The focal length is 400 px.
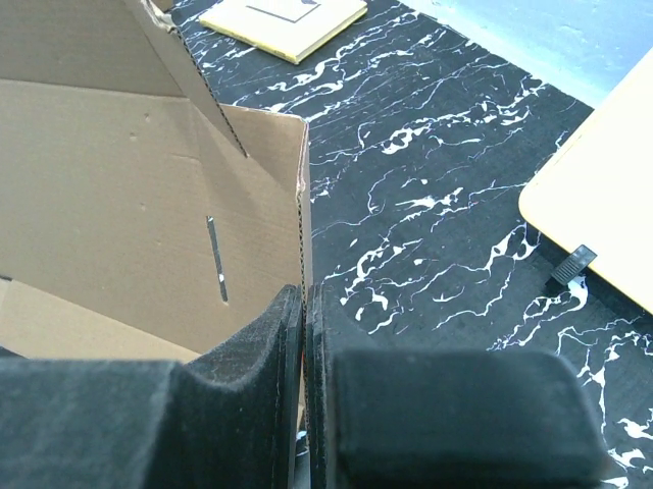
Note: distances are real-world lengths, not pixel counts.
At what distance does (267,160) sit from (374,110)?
31.0cm

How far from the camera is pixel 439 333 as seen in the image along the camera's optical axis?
305 millimetres

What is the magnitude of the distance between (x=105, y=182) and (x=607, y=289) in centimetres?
35.9

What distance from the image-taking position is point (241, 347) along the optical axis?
3.53 inches

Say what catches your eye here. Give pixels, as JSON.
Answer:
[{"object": "yellow card", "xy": [283, 14]}]

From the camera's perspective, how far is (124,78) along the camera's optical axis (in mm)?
189

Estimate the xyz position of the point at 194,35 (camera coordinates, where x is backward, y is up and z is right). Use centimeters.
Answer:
(-61.4, 33.0, -20.5)

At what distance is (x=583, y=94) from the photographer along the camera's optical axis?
1.369 feet

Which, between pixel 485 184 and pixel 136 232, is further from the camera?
pixel 485 184

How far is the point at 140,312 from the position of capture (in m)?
0.29

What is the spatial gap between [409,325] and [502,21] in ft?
1.29

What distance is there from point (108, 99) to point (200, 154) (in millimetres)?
56

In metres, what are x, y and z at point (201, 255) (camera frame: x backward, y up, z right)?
(-0.236, -0.004, -0.074)

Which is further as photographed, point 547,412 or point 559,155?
point 559,155

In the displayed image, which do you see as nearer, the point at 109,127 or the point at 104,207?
the point at 109,127

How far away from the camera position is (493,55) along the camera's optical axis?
1.569 feet

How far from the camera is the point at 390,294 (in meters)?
0.33

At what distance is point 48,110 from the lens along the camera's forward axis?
0.22m
